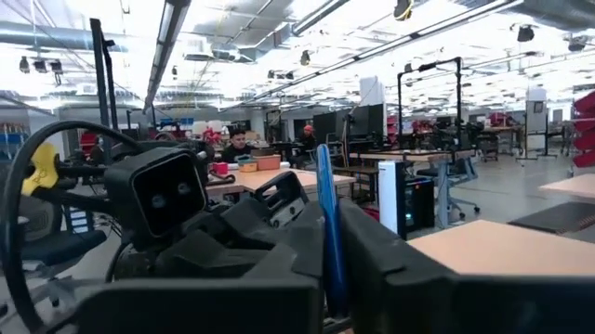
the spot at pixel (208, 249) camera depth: 0.16 metres
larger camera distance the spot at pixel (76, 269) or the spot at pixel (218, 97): The spot at pixel (218, 97)
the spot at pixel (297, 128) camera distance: 5.23 metres
